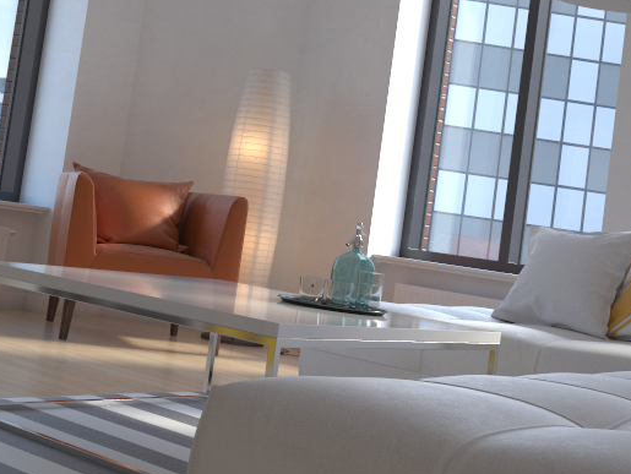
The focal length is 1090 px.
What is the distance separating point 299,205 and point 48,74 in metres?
1.68

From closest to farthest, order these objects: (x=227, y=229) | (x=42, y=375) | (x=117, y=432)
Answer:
(x=117, y=432), (x=42, y=375), (x=227, y=229)

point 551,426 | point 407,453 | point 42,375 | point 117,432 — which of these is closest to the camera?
point 407,453

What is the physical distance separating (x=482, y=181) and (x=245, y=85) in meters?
1.47

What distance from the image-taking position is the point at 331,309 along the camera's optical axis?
10.3 ft

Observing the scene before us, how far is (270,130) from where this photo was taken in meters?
6.05

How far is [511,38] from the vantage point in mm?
6320

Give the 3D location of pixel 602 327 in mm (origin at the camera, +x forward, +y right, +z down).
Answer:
(4145, 1038, 324)

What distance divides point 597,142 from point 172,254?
93.9 inches

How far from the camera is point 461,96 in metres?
6.48

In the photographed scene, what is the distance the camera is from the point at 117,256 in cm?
513

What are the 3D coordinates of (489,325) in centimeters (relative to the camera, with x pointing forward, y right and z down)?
(388, 60, 30)

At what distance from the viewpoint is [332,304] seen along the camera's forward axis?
3.16m

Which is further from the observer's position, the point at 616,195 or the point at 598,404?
the point at 616,195

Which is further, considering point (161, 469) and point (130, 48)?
point (130, 48)

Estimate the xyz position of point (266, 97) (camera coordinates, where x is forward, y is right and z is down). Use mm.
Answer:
(6057, -273, -782)

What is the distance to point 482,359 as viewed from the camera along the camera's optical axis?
12.3 ft

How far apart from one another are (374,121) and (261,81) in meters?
0.69

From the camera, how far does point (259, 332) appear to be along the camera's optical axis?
2449mm

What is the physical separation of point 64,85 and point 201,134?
0.89 m

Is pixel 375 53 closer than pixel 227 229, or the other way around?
pixel 227 229

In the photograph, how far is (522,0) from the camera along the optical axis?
6.30 m

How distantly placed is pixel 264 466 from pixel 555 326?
2915 mm
